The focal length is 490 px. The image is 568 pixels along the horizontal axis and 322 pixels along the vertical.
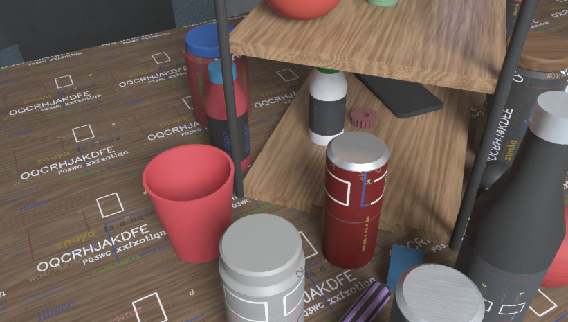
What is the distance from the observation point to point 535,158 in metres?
0.291

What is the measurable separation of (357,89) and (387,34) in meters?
0.271

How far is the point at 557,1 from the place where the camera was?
98.3cm

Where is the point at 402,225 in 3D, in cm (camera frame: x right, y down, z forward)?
(12.3, 6.6, 50.2)

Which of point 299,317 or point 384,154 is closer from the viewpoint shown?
point 299,317

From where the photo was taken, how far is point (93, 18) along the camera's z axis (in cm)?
202.8

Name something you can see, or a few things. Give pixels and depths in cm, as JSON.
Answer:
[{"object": "bottle", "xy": [522, 215], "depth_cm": 30.8}, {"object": "gear", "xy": [364, 118], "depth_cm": 63.3}, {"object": "jar", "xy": [262, 272], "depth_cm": 31.1}, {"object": "phone", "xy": [401, 95], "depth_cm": 67.8}]

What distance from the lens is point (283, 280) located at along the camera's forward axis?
0.320 m

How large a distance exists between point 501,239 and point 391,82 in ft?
1.378

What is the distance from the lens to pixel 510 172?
12.38 inches

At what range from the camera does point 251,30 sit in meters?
0.450

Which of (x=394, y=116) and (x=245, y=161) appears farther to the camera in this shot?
(x=394, y=116)

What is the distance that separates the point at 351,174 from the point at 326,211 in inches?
2.39

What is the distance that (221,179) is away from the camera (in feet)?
1.595

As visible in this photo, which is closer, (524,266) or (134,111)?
(524,266)

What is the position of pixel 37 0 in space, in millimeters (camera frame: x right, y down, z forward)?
(-957, -622, 1891)

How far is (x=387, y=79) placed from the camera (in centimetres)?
71.2

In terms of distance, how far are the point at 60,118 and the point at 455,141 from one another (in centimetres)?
53.7
